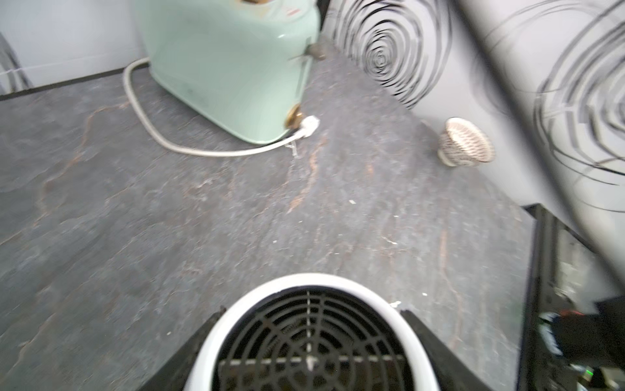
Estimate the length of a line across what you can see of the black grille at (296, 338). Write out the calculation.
Physical size ≈ 5.3 cm
Opposite edges: (226, 338), (396, 338)
Size in the image = 396 - 226 = 170 px
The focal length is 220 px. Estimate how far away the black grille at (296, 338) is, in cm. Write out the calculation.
Depth = focal length * physical size / size in the image = 220 * 5.3 / 170 = 6.9 cm
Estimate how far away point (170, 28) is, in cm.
25.3
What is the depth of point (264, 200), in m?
0.312
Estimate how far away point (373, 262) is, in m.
0.321
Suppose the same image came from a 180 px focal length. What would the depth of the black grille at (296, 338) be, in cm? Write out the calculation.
Depth = focal length * physical size / size in the image = 180 * 5.3 / 170 = 5.6 cm
